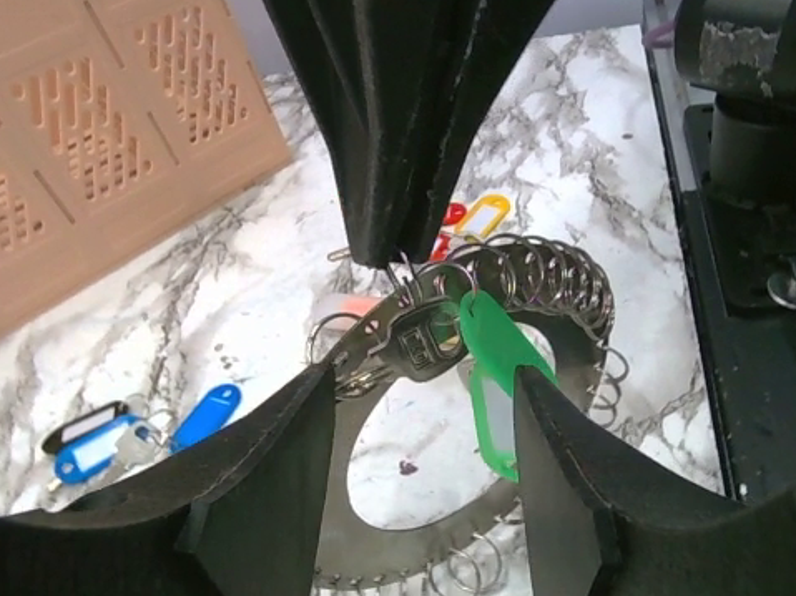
1. How far is the green tag displaced sideways from the gripper fingers? Measure in centimeters.
right: 1.9 cm
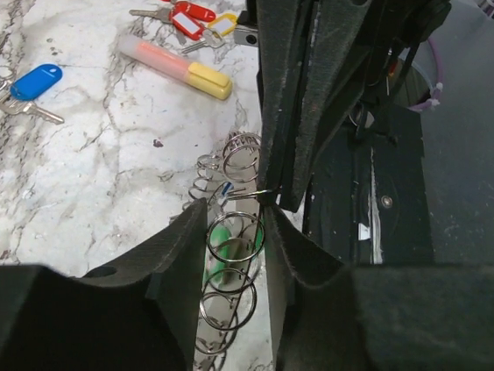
2. How far is the yellow tag at <223, 24> displaced sideways from the gripper fingers?
(A) right: 2.5 cm
(B) left: 2.5 cm
B
